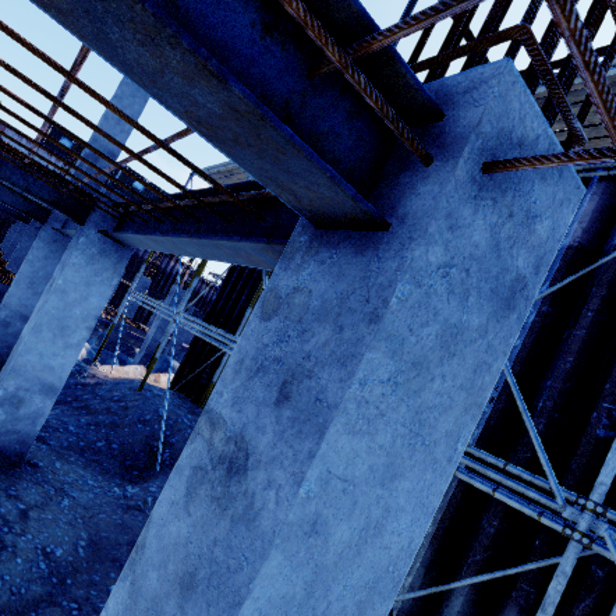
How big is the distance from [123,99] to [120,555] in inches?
359

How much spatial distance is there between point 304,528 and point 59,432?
7.41 metres

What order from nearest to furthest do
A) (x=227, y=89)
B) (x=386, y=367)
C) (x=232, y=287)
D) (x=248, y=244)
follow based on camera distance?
1. (x=227, y=89)
2. (x=386, y=367)
3. (x=248, y=244)
4. (x=232, y=287)

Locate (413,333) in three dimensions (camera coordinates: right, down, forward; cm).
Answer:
(28, 8, 123)

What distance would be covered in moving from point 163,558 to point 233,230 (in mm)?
1907

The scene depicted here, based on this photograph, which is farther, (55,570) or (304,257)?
(55,570)

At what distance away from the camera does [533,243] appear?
149 cm

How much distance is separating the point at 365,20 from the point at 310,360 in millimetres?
862

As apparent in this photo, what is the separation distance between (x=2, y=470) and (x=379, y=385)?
5.51m

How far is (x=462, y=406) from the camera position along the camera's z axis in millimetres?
1424

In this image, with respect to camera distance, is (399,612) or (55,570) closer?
(55,570)

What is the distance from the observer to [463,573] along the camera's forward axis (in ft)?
15.8

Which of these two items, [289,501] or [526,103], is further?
[526,103]

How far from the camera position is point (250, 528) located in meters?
1.13

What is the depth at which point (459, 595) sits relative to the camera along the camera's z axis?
4.74 metres

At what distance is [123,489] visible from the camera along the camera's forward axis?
5694 mm

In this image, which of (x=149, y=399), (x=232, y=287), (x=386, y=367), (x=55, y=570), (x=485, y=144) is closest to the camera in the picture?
(x=386, y=367)

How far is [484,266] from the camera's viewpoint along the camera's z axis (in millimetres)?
1366

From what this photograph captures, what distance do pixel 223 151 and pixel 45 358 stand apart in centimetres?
490

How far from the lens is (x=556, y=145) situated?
58.0 inches

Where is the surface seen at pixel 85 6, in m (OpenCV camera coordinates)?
(-0.45, -0.61, 0.92)

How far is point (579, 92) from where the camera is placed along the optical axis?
515cm

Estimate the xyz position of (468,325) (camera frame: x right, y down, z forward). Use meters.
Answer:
(0.48, 0.06, 1.37)
